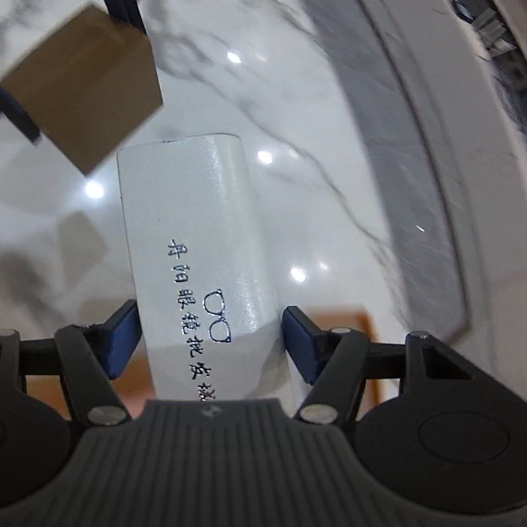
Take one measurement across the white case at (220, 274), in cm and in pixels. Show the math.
Physical size ≈ 4.3 cm
Edges: (134, 290), (268, 266)
Size in pixels = √((268 − 134)² + (290 − 266)²) = 136 px
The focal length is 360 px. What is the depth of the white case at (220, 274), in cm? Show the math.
Distance from the camera = focal length × physical size / size in pixels = 360 × 4.3 / 136 = 11.4 cm
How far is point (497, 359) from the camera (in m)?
1.175
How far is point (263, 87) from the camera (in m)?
0.421
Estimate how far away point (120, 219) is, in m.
0.322
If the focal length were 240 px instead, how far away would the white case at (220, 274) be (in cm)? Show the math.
Distance from the camera = focal length × physical size / size in pixels = 240 × 4.3 / 136 = 7.6 cm
